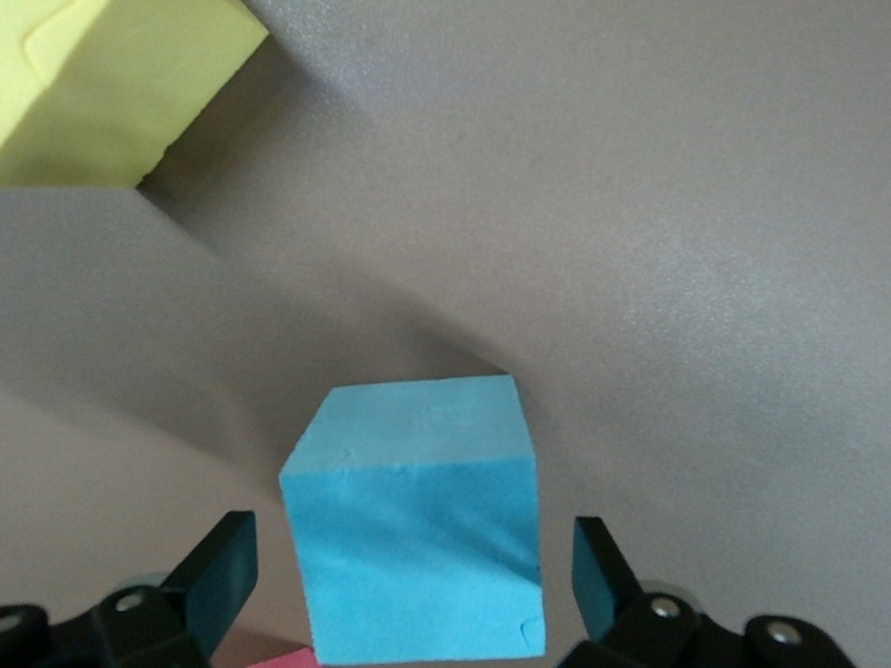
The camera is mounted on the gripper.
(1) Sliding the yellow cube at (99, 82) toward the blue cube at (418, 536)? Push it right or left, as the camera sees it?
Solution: right
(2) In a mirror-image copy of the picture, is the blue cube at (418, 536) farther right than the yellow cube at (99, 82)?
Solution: no
